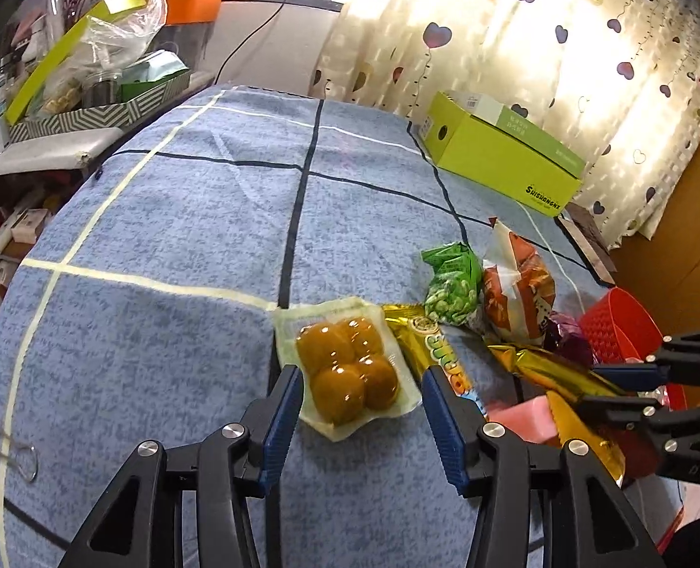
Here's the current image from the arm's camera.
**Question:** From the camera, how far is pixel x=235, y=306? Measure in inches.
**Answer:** 6 inches

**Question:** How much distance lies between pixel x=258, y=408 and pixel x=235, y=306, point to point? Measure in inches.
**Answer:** 3 inches

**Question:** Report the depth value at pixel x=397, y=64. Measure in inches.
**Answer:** 21 inches

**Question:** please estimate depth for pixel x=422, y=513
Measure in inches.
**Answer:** 4 inches

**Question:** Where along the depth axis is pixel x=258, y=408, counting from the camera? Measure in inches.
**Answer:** 3 inches

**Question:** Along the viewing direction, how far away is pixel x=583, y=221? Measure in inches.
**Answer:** 24 inches

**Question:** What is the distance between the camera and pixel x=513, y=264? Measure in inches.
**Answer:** 8 inches

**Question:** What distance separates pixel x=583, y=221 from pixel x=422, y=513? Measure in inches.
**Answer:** 32 inches

